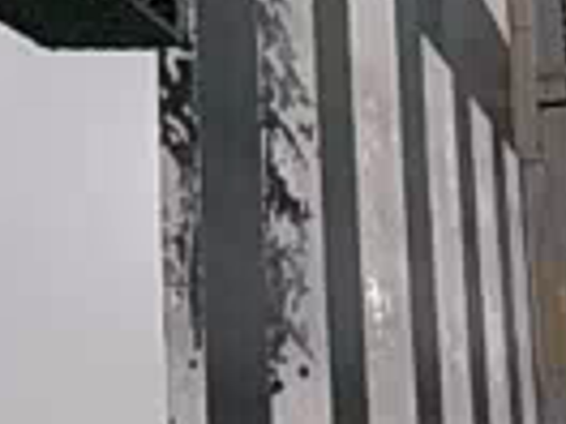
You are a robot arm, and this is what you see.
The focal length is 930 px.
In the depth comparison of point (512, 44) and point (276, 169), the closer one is point (276, 169).
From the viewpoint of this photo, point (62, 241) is 0.54 metres away.
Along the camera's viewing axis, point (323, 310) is 2.87 metres out.
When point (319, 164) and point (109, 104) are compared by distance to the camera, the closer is point (109, 104).
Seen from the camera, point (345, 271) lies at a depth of 3.06 metres.
